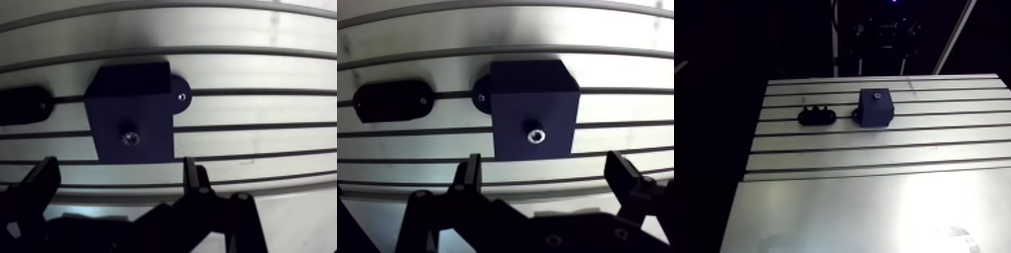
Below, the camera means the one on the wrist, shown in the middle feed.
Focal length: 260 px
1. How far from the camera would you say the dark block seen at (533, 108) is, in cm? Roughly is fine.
21 cm
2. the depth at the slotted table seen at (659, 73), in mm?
271 mm
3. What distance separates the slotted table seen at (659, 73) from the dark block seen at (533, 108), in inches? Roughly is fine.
7 in
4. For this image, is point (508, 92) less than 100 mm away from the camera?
no
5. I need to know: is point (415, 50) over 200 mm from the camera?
yes
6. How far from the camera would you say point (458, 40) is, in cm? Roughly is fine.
25 cm
